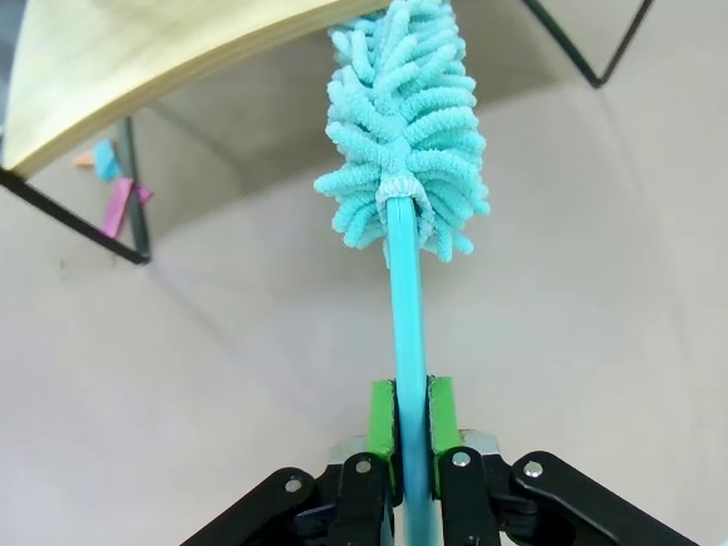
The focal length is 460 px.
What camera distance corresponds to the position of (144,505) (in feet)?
0.912

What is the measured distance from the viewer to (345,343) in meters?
0.298

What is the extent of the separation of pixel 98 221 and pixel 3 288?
13.0 cm

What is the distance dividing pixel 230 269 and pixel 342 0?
0.667 ft

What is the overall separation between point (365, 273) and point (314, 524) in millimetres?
223

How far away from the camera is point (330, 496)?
98mm

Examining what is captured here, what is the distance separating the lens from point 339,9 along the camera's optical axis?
7.13 inches

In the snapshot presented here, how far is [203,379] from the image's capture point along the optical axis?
29.9 cm

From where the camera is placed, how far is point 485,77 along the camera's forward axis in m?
0.344

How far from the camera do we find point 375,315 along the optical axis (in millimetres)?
301

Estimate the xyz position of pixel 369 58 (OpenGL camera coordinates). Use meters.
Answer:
(0.002, 0.079, -0.156)

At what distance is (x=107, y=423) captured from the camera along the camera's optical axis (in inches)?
11.65

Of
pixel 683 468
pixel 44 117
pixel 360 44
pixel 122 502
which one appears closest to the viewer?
pixel 360 44

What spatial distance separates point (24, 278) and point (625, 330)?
0.499 m

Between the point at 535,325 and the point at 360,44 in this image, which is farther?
the point at 535,325

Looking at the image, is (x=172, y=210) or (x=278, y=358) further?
(x=172, y=210)

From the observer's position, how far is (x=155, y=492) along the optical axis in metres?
0.280

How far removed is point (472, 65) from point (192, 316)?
0.979 ft

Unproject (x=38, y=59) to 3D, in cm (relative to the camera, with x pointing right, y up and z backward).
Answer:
(-18.7, 12.1, -19.2)

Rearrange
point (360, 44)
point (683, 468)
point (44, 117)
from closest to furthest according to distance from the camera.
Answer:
point (360, 44) < point (44, 117) < point (683, 468)

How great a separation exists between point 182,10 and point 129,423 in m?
0.276

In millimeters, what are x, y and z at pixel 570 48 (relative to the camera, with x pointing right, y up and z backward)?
(183, 202, -344)

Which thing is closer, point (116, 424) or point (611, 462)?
point (611, 462)
